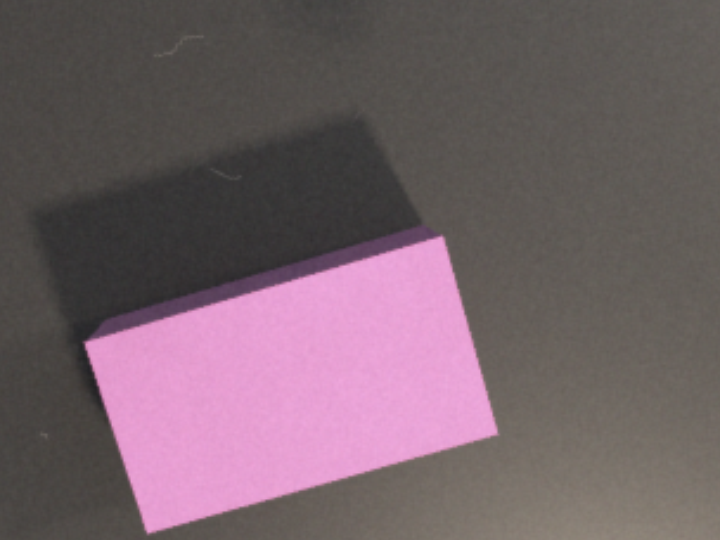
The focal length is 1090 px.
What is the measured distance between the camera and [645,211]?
23.2 centimetres

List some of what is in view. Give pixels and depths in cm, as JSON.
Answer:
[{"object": "block", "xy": [292, 377], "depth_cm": 20.3}]

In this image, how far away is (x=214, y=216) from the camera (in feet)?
0.739

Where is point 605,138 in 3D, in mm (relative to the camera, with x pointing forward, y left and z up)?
(229, -49, 27)

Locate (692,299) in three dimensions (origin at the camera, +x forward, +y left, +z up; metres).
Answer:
(0.235, -0.068, -0.006)

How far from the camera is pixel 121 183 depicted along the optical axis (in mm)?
223

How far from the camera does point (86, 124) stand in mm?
221

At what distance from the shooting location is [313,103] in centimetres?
22.4

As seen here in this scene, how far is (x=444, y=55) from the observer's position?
0.225m

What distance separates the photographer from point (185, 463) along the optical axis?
0.203m

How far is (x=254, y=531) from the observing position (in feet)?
0.767

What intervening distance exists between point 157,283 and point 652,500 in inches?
4.53
